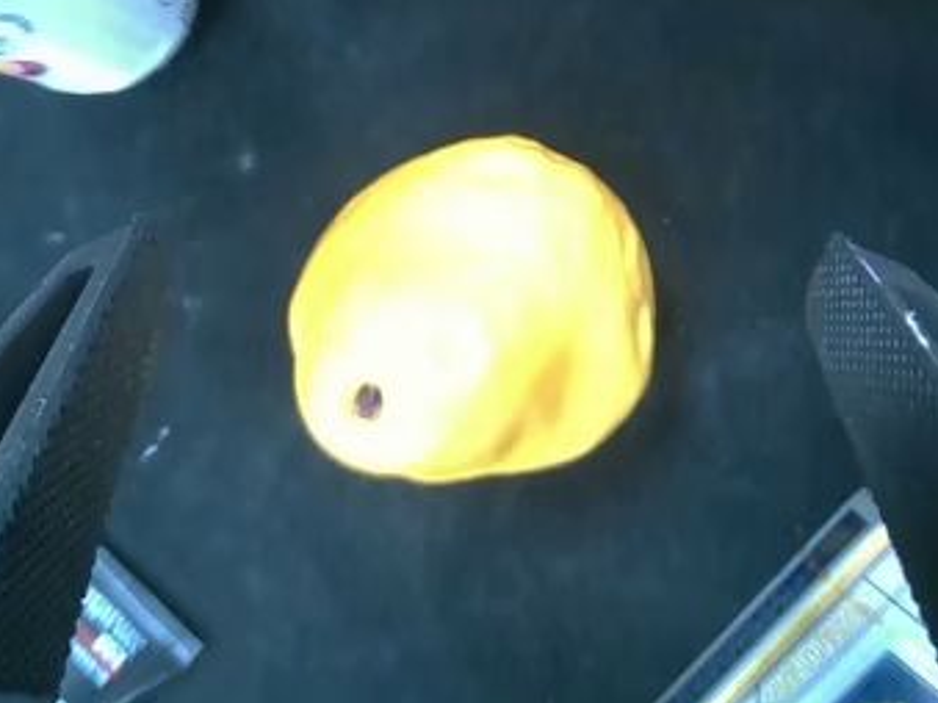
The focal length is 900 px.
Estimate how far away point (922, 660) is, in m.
0.185
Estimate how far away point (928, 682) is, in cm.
18.6
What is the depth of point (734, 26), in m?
0.191
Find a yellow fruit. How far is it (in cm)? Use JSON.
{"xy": [469, 311], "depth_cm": 13.6}
